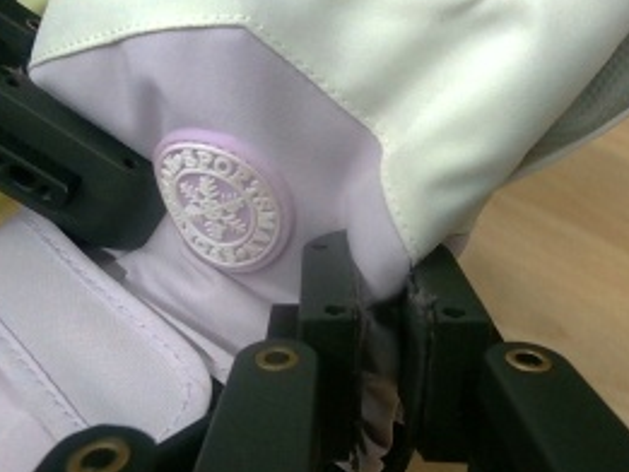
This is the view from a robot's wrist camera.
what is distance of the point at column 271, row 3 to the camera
I'd say 8.0 cm.
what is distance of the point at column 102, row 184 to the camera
I'd say 9.6 cm.
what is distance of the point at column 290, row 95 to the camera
I'd say 8.2 cm.
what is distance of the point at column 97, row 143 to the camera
I'd say 9.5 cm.
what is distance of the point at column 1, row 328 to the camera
I'd say 10.1 cm.
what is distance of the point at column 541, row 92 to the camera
I'd say 7.4 cm.
